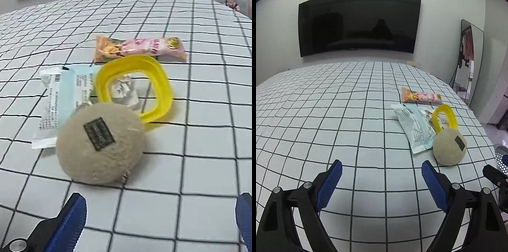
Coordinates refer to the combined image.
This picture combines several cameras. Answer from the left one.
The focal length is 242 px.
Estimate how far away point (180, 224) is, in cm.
16.9
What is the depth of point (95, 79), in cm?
22.0
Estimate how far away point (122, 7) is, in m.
0.504
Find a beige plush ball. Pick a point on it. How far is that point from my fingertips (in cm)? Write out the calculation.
Where the fingertips would meet: pixel (162, 206), depth ≈ 12.9 cm
Beige plush ball: pixel (101, 144), depth ≈ 16.8 cm
Ahead = object depth − fingertip depth = 16.8 − 12.9 = 3.9 cm
Right of the fingertips ≈ -4.4 cm
Down from the fingertips ≈ -3.4 cm
Total distance = √(ahead² + right² + down²) = √(3.9² + (-4.4)² + (-3.4)²) = 6.8 cm
